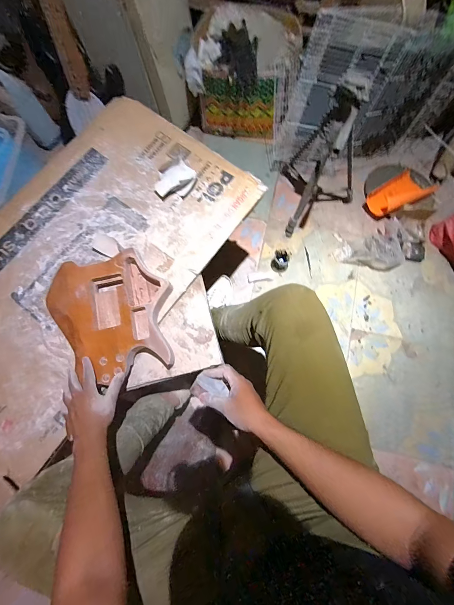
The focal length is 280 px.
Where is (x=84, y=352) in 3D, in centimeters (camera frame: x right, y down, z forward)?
(-31.6, 11.1, 62.6)

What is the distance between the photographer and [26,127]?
44.01 inches

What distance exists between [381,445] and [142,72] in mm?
1554

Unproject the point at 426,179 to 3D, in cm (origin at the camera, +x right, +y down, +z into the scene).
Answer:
(86.7, -53.6, 122.6)

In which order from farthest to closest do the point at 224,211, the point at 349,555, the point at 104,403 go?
the point at 224,211
the point at 104,403
the point at 349,555

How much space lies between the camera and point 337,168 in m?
1.162

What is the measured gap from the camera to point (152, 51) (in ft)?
3.162

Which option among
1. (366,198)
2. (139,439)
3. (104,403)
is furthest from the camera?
(366,198)

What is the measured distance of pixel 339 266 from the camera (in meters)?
1.145

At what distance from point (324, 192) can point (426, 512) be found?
3.844 ft

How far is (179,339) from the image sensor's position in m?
0.678

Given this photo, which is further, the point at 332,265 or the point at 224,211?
the point at 332,265

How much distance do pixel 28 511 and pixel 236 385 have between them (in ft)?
1.239

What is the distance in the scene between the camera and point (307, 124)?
101.3 cm

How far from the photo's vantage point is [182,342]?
0.677 metres

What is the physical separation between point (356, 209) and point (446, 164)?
0.395 m

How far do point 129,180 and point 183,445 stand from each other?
2.824 feet

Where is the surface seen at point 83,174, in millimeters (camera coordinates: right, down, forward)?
(-386, -344, 758)

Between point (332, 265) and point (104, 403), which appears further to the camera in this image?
point (332, 265)

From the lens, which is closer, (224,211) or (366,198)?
(224,211)

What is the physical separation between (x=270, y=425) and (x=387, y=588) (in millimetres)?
220

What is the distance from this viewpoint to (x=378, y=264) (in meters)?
1.096

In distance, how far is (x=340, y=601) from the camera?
35.2 cm
